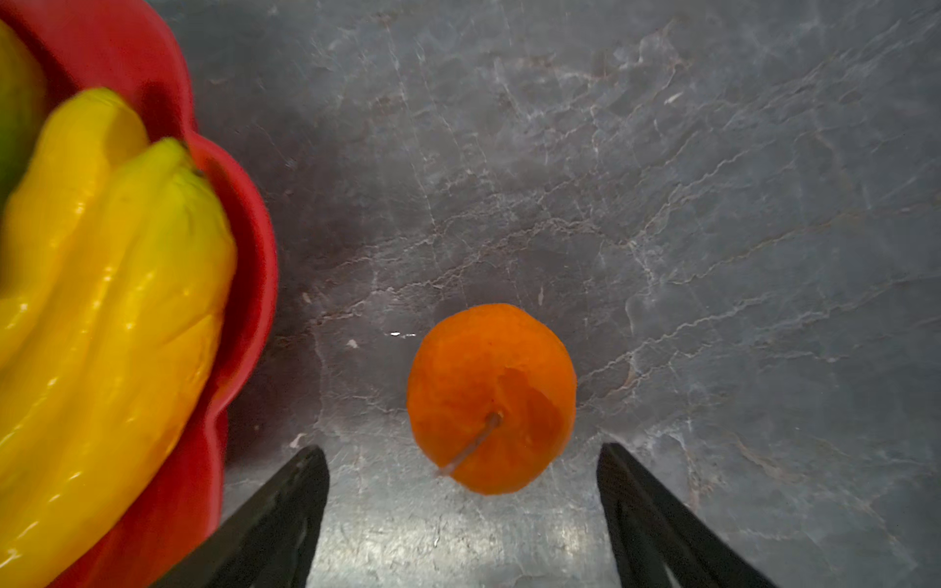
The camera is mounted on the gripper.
**Which way should the gripper move sideways to line up with the red fruit bowl @ (96, 41), left or right?**
Left

**Compared to the orange @ (491, 362), does the red fruit bowl @ (96, 41) lie to the left or the right in this wrist-camera image?**
Left

**Compared to the orange @ (491, 362), is the red fruit bowl @ (96, 41) down or up on screen?**
Up

